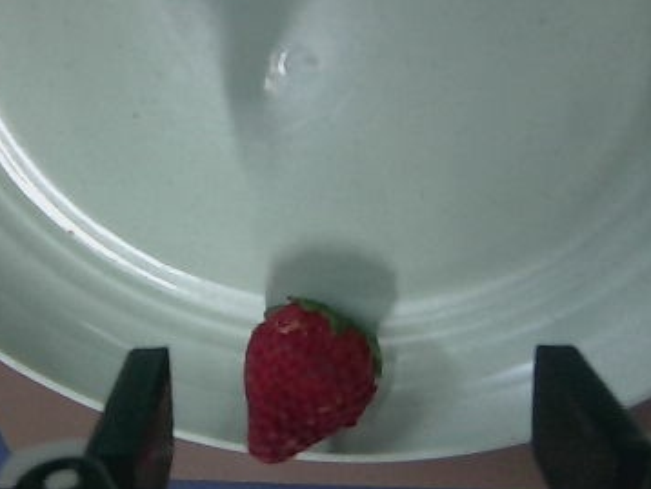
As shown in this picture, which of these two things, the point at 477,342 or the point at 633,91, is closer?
the point at 633,91

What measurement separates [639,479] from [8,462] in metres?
0.220

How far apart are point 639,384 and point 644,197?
0.140ft

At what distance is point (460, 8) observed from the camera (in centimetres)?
15.0

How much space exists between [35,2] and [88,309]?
0.076 metres

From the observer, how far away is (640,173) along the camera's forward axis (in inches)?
6.62

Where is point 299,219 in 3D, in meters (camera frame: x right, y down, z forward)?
(-0.006, -0.006, 0.186)

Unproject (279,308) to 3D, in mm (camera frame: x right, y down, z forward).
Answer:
(-11, 15, 199)

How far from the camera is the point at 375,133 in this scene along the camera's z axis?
0.170 metres

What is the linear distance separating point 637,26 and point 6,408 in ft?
0.670

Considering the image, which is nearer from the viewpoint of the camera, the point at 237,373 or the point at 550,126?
the point at 550,126

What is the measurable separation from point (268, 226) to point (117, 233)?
0.114ft

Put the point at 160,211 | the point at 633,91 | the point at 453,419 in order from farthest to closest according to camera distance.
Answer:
the point at 453,419, the point at 160,211, the point at 633,91

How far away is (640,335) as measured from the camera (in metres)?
0.185

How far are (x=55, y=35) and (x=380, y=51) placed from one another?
0.062 m

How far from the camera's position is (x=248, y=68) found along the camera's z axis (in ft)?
0.531

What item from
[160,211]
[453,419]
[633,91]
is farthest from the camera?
[453,419]

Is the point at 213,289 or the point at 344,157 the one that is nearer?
the point at 344,157

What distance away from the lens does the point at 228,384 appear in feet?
0.689

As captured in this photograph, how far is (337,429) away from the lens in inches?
8.03

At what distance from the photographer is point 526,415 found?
7.96 inches

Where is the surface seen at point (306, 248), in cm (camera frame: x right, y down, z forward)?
(-0.4, 0.1, 19.2)

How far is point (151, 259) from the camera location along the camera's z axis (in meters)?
0.196
